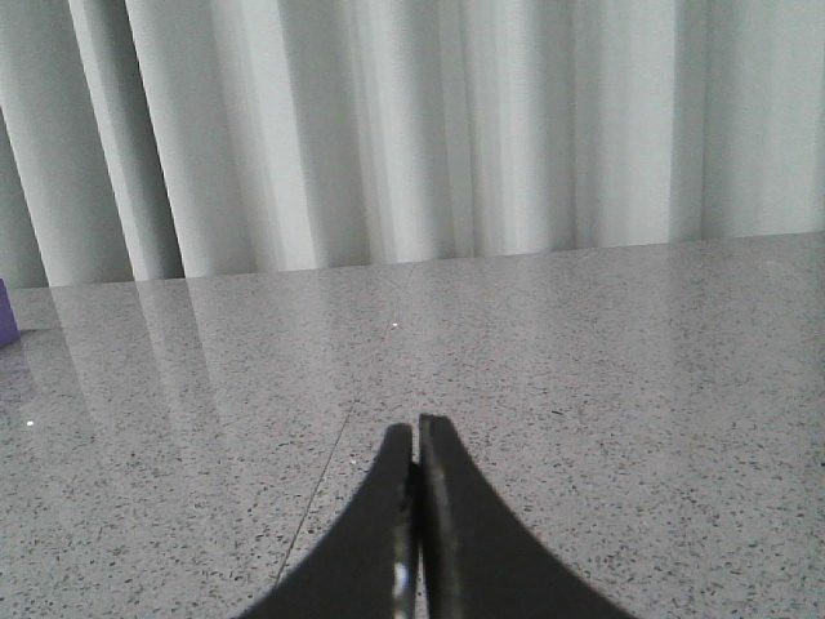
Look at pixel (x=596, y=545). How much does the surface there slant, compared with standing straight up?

about 90°

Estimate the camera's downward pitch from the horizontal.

about 19°

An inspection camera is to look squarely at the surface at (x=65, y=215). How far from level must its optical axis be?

about 0°

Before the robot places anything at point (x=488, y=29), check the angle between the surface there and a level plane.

about 88°

